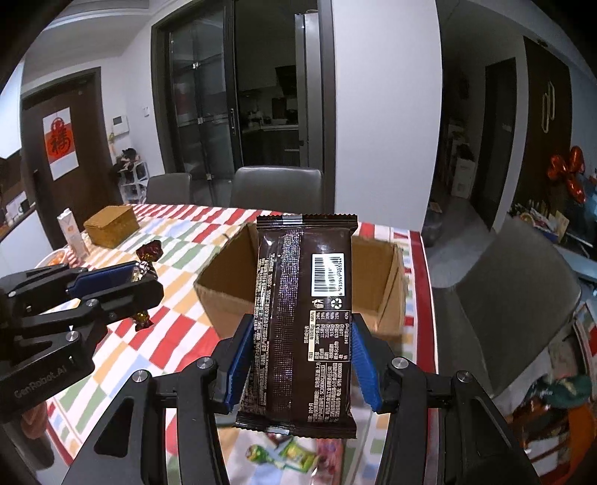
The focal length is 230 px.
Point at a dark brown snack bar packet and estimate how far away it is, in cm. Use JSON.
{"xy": [304, 317], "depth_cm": 10.6}
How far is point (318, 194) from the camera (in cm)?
75.2
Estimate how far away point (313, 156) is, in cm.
145.9
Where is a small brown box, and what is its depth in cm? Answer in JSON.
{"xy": [110, 224], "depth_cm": 56.4}
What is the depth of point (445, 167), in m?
2.907
